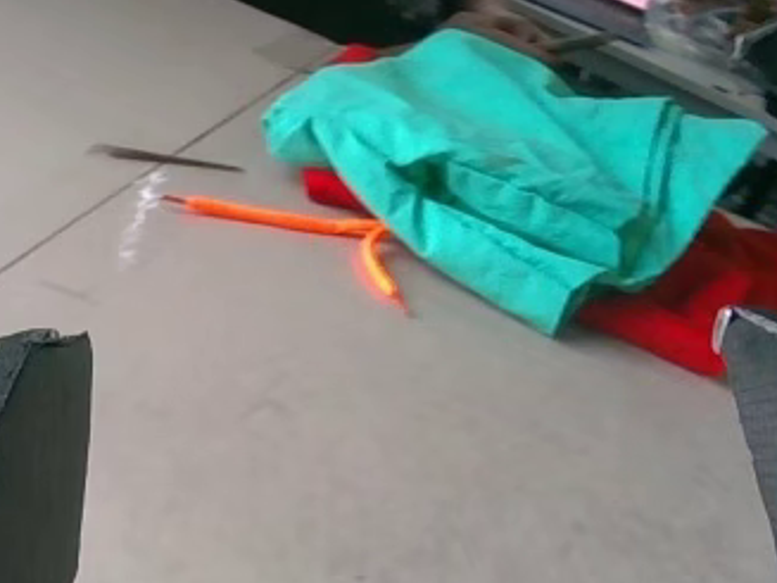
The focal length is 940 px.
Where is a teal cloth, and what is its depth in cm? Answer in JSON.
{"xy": [538, 191], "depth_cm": 39.1}
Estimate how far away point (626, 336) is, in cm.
40.6
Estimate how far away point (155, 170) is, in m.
0.404
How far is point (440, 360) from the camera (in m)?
0.344
